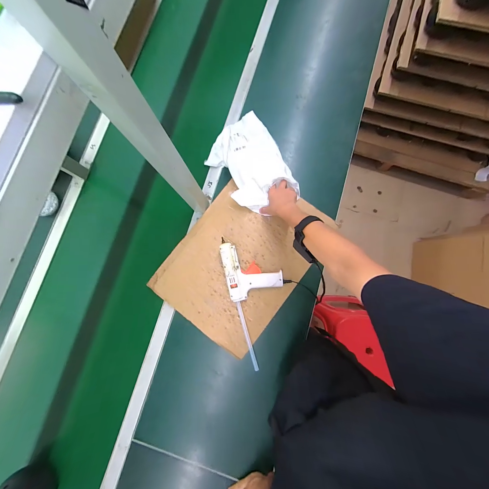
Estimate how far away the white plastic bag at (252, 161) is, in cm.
65.9
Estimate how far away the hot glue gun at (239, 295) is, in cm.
62.0
